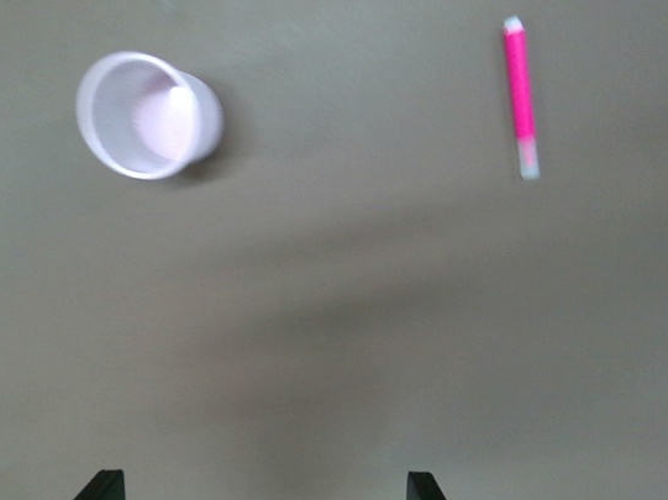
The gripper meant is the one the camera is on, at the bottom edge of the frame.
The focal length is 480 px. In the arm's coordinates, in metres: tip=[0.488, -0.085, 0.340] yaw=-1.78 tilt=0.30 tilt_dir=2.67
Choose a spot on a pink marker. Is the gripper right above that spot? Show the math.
Pink marker: at (514, 30)
Spot straight below the gripper: (313, 239)
Gap right in the image ~ 0.169 m
Gap up in the image ~ 0.179 m
Image right, in the arm's axes = (cos(yaw), sin(yaw)) = (cos(-1.78), sin(-1.78)) = (-0.208, -0.978)
Image up, in the arm's axes = (-sin(yaw), cos(yaw)) = (0.978, -0.208)
Move = gap right * image right + gap up * image up = 0.169 * (-0.208, -0.978) + 0.179 * (0.978, -0.208) = (0.140, -0.203) m
New position = tip + move = (0.488, -0.085) + (0.140, -0.203) = (0.628, -0.288) m
Length of the move = sqrt(0.140**2 + (-0.203)**2) = 0.247 m
Lined up (within 0.02 m)? 0.247 >= 0.02, so no
